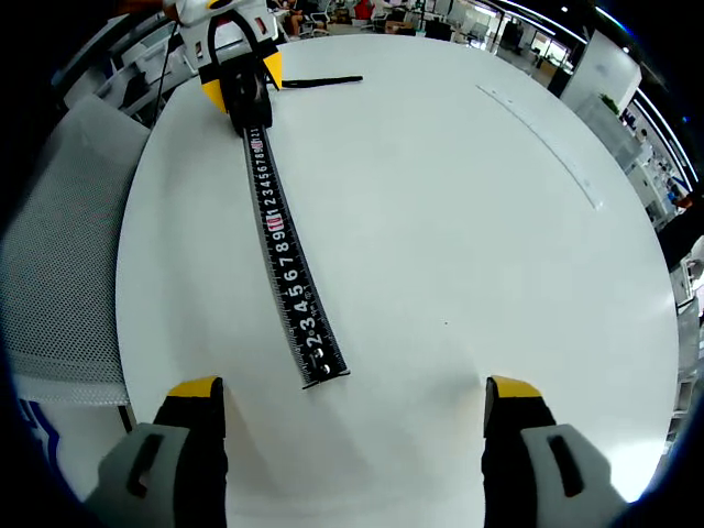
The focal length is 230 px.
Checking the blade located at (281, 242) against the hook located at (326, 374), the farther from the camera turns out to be the blade.
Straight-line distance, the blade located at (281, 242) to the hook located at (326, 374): 82 mm.
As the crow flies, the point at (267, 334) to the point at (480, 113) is 354 mm.
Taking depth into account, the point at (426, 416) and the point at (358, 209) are 143 mm apart.
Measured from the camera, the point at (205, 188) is 168 mm away.
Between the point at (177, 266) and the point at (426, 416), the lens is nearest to the point at (426, 416).
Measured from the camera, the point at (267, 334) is 128 mm away.
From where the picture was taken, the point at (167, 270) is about 140 mm away.
